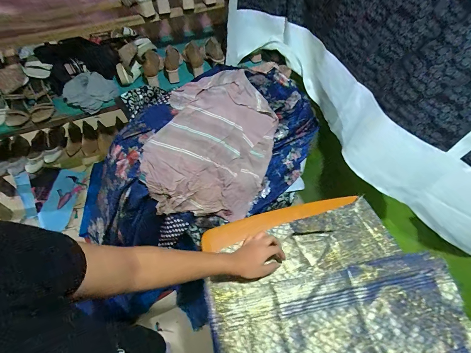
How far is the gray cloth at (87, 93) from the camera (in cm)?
103.9
